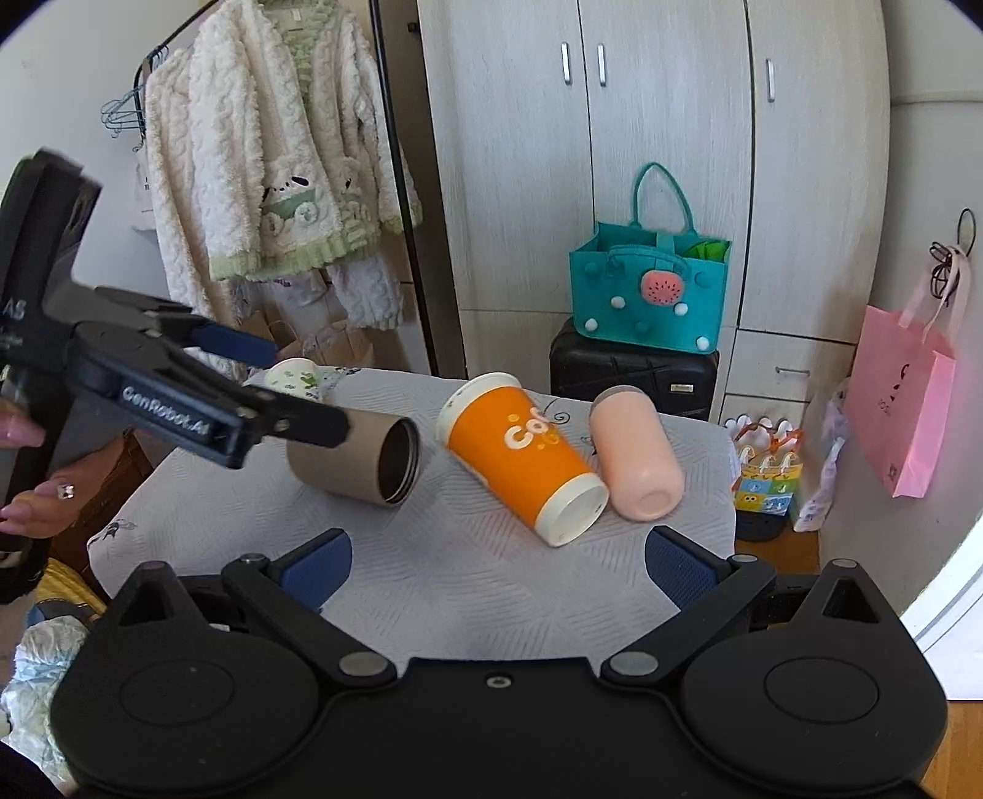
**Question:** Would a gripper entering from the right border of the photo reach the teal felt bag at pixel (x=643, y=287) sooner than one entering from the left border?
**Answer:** Yes

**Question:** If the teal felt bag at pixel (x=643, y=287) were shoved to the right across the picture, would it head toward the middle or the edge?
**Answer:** The edge

